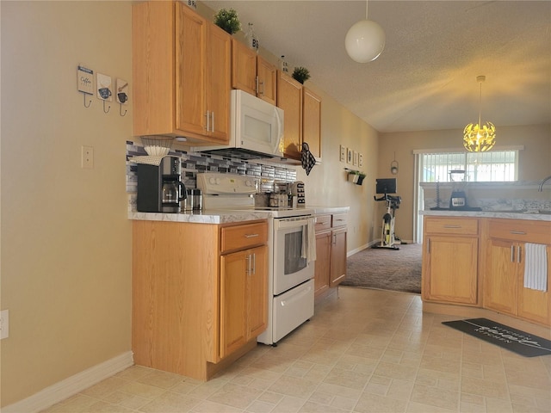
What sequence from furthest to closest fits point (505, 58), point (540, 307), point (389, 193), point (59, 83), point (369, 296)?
1. point (389, 193)
2. point (505, 58)
3. point (369, 296)
4. point (540, 307)
5. point (59, 83)

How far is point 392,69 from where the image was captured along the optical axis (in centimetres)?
476

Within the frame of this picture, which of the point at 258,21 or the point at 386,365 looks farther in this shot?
the point at 258,21

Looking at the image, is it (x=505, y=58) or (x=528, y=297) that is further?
(x=505, y=58)

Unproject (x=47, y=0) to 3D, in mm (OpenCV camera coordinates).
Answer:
(-1071, -970, 1809)

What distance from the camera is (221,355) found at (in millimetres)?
2090

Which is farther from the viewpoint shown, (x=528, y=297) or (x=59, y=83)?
(x=528, y=297)

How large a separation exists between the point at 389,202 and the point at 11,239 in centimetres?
708

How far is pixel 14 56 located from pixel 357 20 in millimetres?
2638

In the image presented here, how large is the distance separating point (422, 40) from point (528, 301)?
2.67 m

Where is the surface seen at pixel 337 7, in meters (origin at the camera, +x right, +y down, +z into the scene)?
(0.49, -1.59, 3.06)

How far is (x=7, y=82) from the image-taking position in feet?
5.42

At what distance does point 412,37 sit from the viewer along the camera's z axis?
151 inches

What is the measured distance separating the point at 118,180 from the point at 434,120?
7028 mm

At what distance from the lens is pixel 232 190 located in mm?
3100

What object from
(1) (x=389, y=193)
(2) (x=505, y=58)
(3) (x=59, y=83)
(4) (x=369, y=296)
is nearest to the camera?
(3) (x=59, y=83)

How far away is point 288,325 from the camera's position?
9.00 ft

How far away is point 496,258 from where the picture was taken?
3.11 metres

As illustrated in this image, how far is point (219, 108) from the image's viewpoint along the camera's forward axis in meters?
2.57

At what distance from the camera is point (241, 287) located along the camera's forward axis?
2275 millimetres

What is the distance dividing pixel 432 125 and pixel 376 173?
150 cm

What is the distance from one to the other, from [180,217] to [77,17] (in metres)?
1.14

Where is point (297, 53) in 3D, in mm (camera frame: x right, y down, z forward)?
(230, -1599, 4023)
